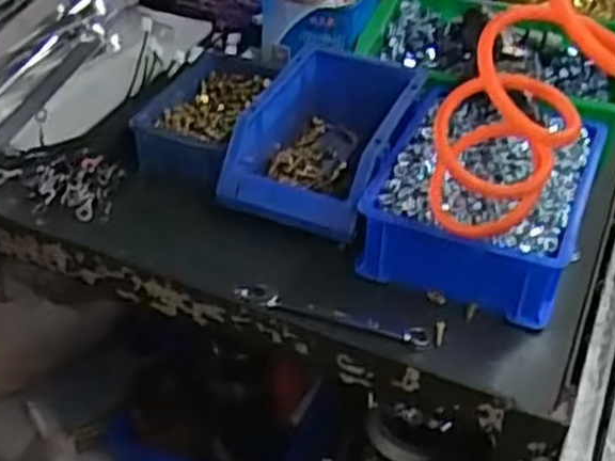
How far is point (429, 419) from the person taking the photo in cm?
56.6

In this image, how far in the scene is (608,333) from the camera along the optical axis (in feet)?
1.987

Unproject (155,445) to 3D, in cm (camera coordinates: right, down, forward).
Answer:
(-16.5, 23.3, 91.3)

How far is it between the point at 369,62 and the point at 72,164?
0.265 metres

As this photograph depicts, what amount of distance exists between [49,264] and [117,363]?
0.326 meters

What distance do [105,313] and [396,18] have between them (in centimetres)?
46.5

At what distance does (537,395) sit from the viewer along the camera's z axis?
1.727 feet

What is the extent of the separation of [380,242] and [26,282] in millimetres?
531

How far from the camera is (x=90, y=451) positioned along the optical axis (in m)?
0.950

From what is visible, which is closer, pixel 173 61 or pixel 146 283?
pixel 146 283

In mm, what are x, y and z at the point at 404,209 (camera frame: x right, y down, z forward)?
(68, -15, 593)

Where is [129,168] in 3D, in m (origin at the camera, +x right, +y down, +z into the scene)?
(-0.144, -0.051, 0.682)

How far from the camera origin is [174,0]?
0.980m

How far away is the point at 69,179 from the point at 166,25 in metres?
0.269

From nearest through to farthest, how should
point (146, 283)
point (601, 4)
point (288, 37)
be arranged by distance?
point (146, 283), point (288, 37), point (601, 4)

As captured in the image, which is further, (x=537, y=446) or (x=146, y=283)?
(x=146, y=283)

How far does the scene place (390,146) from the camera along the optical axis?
62.8cm

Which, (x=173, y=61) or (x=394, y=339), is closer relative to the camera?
(x=394, y=339)

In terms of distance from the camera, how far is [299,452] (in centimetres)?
97.3

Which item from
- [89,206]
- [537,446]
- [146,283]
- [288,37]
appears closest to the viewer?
[537,446]

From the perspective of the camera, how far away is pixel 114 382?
3.108 ft

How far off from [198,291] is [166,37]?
1.269 feet

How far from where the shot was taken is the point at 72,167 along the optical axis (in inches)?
27.16
